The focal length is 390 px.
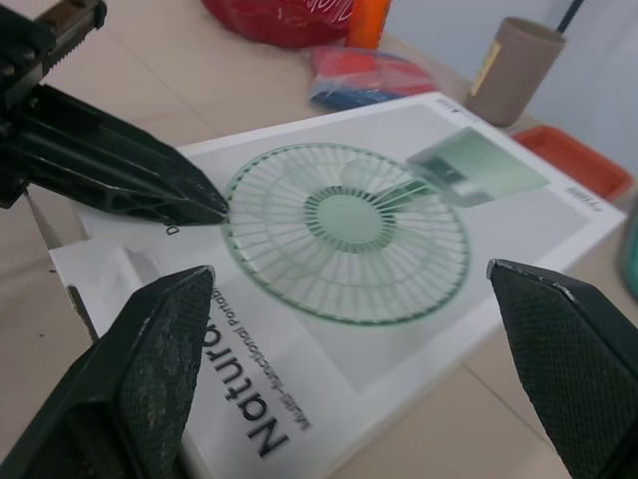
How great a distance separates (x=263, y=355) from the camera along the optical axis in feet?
0.408

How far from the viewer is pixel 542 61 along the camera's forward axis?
40.7 centimetres

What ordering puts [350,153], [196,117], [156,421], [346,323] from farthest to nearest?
[196,117]
[350,153]
[346,323]
[156,421]

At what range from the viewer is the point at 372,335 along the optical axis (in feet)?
0.448

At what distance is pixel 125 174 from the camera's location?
13.9 centimetres

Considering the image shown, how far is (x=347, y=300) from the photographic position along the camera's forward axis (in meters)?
0.146

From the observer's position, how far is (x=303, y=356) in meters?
0.127

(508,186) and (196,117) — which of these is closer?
(508,186)

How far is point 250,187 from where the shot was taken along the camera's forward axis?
0.180 meters

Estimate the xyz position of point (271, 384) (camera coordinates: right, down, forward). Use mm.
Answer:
(-14, 44, 118)

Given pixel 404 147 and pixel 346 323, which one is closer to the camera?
pixel 346 323

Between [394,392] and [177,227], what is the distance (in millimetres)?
101

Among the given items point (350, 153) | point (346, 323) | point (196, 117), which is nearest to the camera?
point (346, 323)

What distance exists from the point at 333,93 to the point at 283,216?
251mm

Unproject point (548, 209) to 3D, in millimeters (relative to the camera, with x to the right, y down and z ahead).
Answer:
(123, -16, 207)

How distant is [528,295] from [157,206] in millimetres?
126

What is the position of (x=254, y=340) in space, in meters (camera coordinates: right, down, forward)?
(-0.021, 0.033, 0.128)

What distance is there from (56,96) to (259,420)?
0.428ft

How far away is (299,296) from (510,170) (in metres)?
0.158

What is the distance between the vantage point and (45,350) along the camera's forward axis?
19.2 centimetres

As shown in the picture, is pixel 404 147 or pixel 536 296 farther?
pixel 404 147

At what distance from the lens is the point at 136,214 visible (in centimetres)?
15.0

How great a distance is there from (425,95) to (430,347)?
20.5 cm
